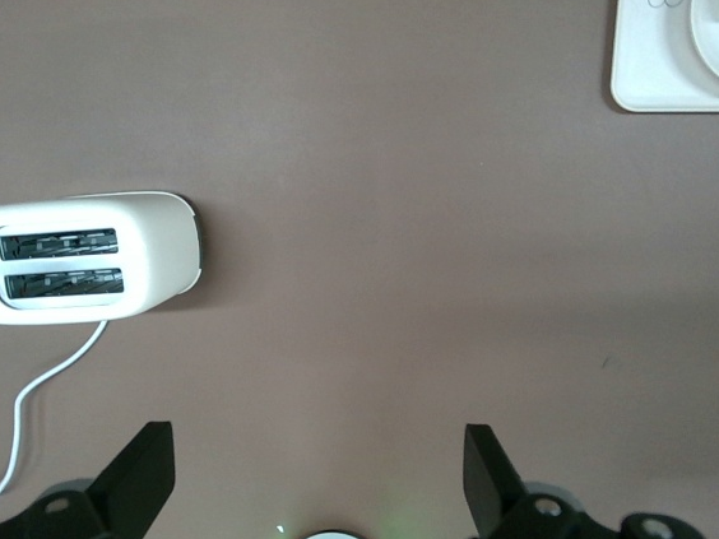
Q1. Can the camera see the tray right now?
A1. yes

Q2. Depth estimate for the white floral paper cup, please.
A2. no white floral paper cup in view

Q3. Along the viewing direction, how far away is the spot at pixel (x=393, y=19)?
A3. 59.6 cm

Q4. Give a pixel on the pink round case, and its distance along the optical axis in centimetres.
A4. no pink round case visible

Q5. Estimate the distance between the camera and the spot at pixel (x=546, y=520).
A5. 10.1 cm

